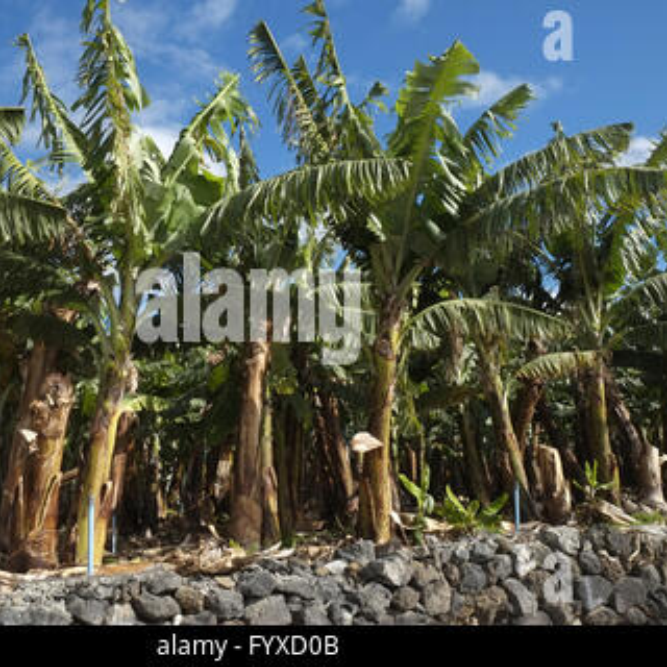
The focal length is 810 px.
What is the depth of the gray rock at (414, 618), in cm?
707.0
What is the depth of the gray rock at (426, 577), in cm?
733.4
